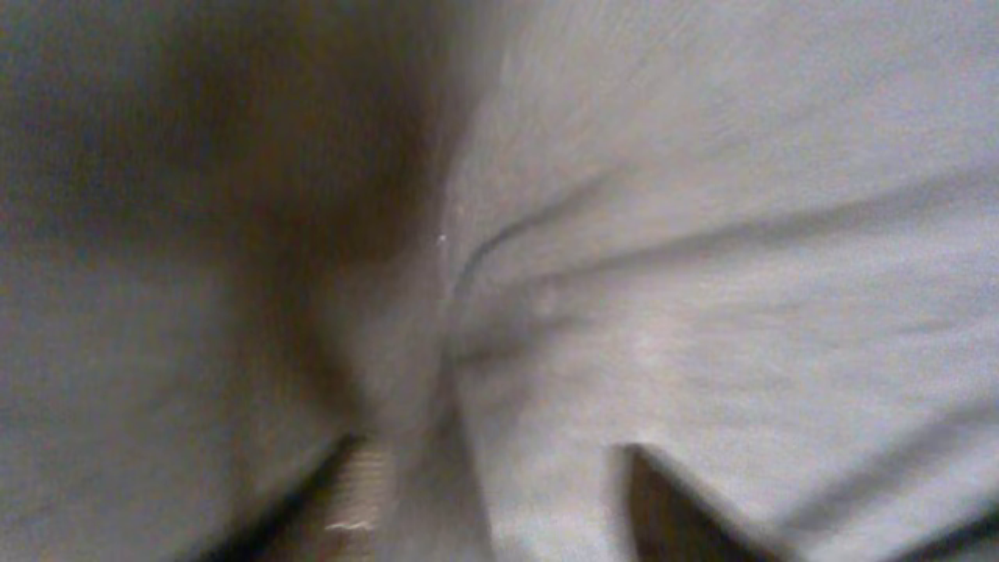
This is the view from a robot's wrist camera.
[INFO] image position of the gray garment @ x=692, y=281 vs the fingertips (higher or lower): higher
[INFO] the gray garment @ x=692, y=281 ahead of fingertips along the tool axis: 4.9 cm
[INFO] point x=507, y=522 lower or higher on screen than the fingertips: lower
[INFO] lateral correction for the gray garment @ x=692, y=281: right
